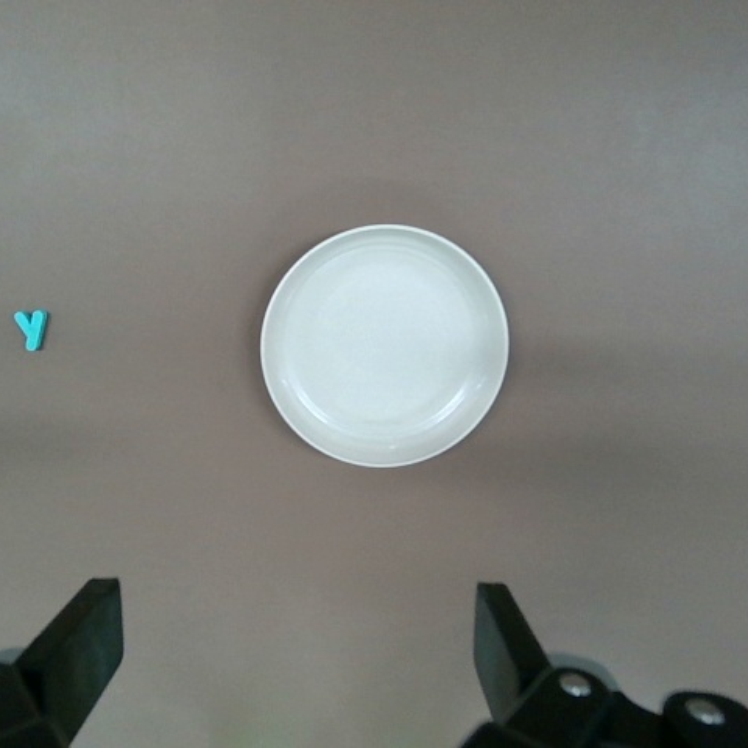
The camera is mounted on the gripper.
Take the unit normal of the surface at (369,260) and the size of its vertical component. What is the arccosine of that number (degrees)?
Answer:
15
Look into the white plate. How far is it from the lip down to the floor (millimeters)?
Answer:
19
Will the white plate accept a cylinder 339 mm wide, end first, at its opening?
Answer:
Nope
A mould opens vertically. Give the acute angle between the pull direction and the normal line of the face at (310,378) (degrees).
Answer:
10
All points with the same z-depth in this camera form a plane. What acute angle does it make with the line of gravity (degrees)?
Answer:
75
